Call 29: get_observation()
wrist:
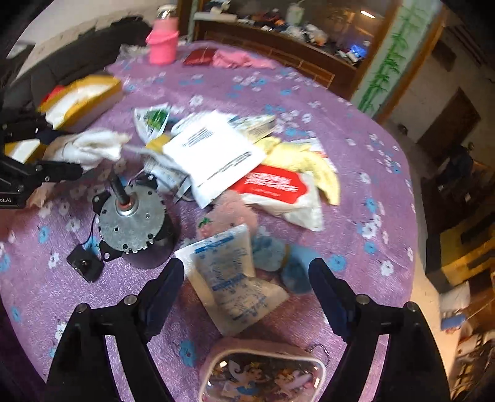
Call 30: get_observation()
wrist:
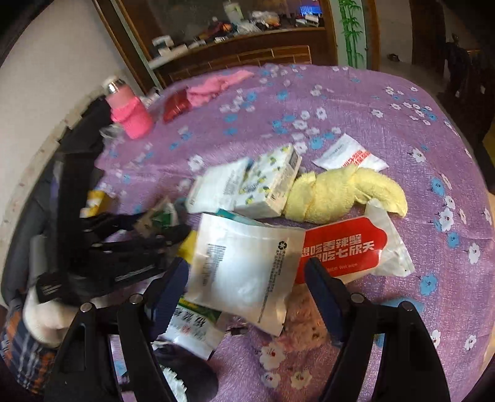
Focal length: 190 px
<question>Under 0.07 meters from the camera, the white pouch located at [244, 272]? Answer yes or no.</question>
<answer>No</answer>
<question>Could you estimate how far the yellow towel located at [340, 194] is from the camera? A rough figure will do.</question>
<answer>0.15 meters</answer>
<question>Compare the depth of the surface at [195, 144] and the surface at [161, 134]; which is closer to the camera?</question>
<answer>The surface at [195, 144]</answer>
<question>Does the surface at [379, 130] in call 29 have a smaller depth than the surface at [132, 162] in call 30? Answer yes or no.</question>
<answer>No</answer>
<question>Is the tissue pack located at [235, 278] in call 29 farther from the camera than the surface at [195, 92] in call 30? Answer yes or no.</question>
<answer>No</answer>
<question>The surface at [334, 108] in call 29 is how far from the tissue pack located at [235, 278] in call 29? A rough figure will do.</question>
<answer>0.48 meters</answer>
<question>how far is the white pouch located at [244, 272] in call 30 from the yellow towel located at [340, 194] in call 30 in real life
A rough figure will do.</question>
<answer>0.10 meters</answer>
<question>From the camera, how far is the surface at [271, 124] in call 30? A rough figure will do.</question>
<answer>0.28 meters</answer>
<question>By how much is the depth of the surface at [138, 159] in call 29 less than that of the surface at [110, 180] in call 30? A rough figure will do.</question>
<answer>0.14 meters</answer>
